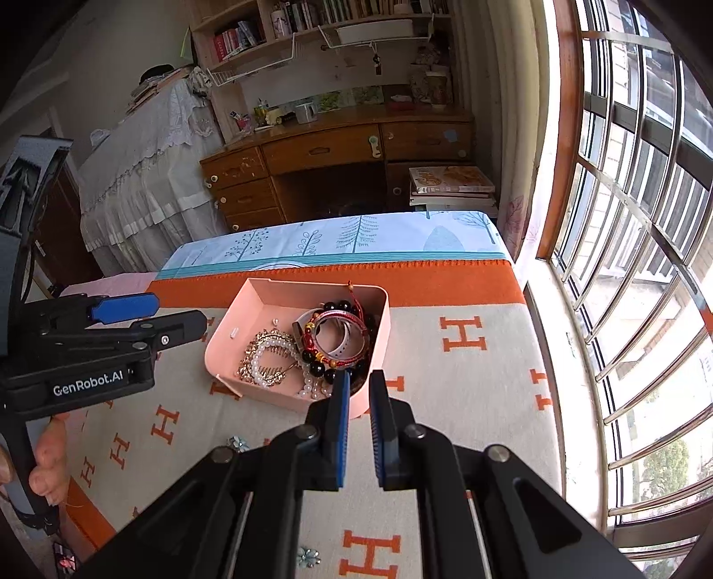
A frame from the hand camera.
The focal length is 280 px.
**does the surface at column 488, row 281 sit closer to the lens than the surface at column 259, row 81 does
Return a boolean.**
true

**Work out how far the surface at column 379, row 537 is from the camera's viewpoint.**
15.9 cm

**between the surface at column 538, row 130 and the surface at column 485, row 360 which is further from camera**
the surface at column 538, row 130

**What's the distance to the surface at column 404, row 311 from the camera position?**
30.6 cm

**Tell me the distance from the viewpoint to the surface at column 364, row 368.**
24.7 cm

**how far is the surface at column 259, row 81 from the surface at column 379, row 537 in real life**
181.4 cm

